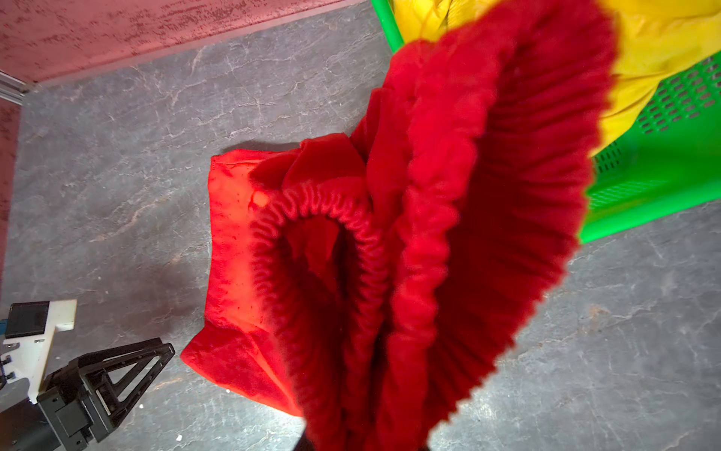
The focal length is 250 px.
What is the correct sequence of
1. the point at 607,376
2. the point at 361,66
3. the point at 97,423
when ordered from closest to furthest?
the point at 97,423 → the point at 607,376 → the point at 361,66

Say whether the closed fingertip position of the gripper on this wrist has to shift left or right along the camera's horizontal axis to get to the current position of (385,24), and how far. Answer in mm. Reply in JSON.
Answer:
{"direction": "right", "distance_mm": 33}

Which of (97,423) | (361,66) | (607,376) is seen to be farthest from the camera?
(361,66)

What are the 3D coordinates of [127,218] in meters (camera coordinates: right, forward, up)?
(-0.392, 0.433, 0.000)

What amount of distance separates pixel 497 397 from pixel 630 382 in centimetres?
13.9

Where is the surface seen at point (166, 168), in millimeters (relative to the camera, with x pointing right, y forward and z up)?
(-323, 430, 80)

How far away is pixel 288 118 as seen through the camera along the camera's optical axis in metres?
0.40

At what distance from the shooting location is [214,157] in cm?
40.5

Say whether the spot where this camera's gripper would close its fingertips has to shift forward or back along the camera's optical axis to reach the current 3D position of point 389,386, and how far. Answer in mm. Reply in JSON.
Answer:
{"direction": "back", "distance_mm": 33}

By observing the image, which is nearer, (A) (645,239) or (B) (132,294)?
(A) (645,239)

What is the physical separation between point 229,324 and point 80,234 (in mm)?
341

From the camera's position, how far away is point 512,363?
300 millimetres

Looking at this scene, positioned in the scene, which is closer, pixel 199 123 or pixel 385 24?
pixel 385 24

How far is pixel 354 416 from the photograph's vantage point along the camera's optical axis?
0.06 meters

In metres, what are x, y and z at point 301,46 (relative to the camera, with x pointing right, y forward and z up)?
(-0.089, 0.408, 0.261)

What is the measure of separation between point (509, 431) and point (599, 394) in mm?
105

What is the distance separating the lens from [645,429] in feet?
0.89

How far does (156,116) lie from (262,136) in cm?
21.7

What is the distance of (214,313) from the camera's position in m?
0.37

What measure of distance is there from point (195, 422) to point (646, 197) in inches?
23.72

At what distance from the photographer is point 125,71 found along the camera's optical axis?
0.48 metres

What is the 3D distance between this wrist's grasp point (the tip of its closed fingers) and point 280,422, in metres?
0.34

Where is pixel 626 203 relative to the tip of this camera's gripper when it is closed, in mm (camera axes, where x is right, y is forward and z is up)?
(261, 148, 64)

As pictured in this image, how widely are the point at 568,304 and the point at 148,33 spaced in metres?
0.77

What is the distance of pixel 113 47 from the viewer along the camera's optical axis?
48.7 centimetres

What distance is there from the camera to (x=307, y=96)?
395 mm

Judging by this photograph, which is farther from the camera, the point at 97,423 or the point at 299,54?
the point at 299,54
